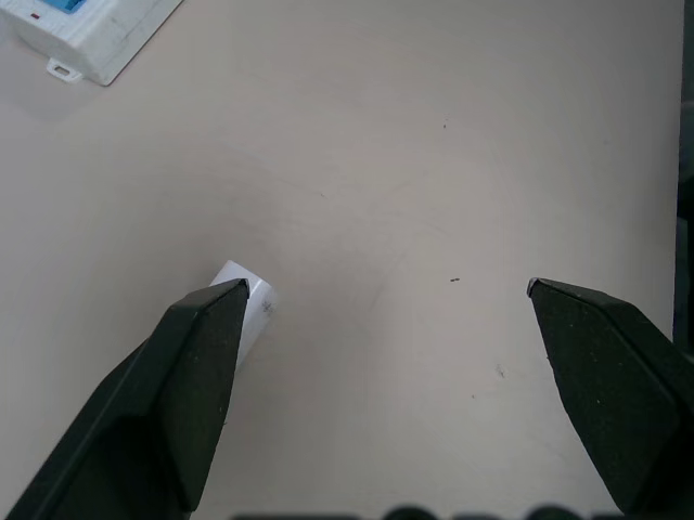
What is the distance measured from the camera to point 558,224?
7.85 inches

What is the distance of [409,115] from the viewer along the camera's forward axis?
217 mm

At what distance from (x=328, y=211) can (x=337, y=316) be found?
0.050m

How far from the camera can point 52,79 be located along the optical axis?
0.734ft

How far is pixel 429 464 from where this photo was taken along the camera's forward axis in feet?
0.570

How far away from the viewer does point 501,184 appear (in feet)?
0.675

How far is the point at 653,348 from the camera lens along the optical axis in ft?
0.217

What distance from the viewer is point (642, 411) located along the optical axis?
64 millimetres

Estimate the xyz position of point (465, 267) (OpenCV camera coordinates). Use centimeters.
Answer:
(5.4, 0.2, 19.6)

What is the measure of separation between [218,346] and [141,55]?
211 mm

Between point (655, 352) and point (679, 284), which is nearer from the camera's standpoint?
point (655, 352)

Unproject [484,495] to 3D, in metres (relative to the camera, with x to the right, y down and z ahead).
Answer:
(0.055, 0.094, 0.169)

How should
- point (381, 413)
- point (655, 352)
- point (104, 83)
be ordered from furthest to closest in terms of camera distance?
point (104, 83)
point (381, 413)
point (655, 352)

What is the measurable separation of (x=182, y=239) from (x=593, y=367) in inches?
6.90

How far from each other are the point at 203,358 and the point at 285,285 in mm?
121

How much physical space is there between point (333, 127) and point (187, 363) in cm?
17.2

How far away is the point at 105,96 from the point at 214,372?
0.673ft

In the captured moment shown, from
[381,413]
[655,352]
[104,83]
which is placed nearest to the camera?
[655,352]

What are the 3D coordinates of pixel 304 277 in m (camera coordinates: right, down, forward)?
(-0.020, 0.007, 0.196)

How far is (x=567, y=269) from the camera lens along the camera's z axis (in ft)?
0.635

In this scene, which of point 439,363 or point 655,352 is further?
point 439,363

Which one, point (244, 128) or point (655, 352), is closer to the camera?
point (655, 352)

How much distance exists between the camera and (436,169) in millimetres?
209
